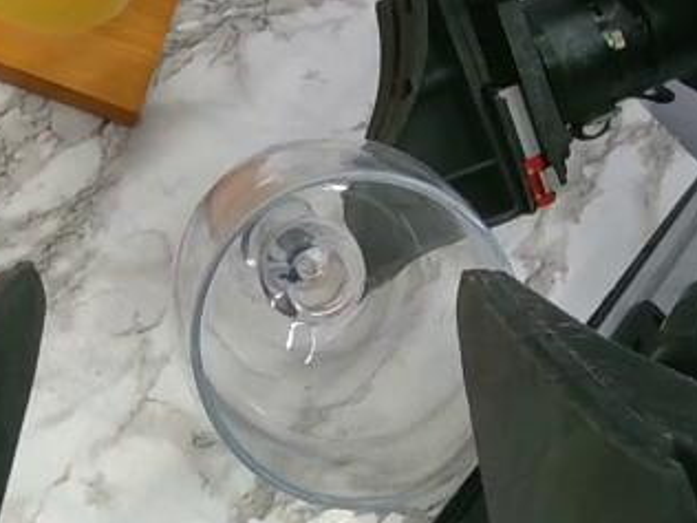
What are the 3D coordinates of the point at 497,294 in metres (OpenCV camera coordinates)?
(0.022, 0.005, 0.132)

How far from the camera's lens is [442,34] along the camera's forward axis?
0.328 metres

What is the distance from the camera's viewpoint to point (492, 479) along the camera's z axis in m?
0.131

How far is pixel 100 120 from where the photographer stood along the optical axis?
51.8 cm

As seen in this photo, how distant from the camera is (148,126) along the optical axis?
1.742 feet

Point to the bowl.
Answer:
(329, 356)

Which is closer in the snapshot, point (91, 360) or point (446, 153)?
point (446, 153)

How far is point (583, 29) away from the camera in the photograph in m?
0.342

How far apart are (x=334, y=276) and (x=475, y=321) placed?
0.361ft

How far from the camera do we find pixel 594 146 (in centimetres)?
69.4

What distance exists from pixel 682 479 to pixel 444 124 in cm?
27.9

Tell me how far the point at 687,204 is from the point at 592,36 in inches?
16.28

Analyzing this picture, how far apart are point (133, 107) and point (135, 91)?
0.011 metres

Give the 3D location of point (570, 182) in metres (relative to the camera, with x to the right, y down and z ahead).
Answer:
(0.168, -0.062, 0.668)

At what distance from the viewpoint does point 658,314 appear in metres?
0.641

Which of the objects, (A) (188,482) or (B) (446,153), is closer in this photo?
(B) (446,153)

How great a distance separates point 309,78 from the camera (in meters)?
0.600
